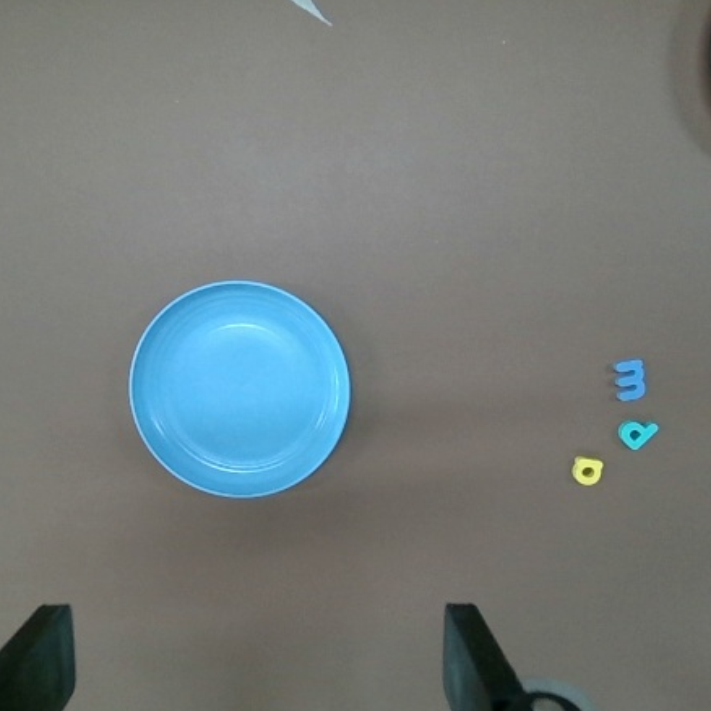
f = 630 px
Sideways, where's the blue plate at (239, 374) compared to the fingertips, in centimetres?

Around 4.6 centimetres left.

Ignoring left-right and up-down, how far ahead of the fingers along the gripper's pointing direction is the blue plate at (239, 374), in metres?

Approx. 0.420 metres.

